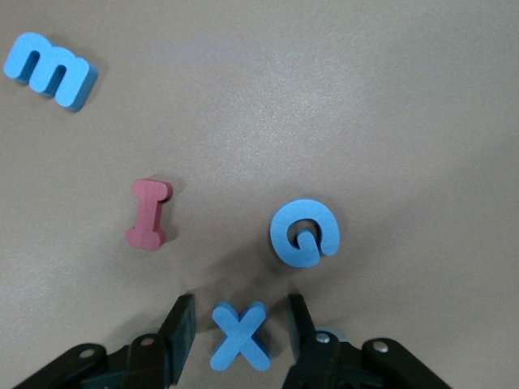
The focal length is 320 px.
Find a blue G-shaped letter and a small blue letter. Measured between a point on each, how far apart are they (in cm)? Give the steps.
Blue G-shaped letter: pixel (305, 254), depth ≈ 14.5 cm
Small blue letter: pixel (57, 73), depth ≈ 14.5 cm
Gap across the image ≈ 14.3 cm
Depth gap = 14.5 - 14.5 = 0.0 cm
Distance = √(gap across the image² + depth gap²) = √(14.3² + 0.0²) = 14.3 cm
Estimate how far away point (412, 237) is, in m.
0.15
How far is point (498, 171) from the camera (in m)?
0.15
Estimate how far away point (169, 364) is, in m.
0.12
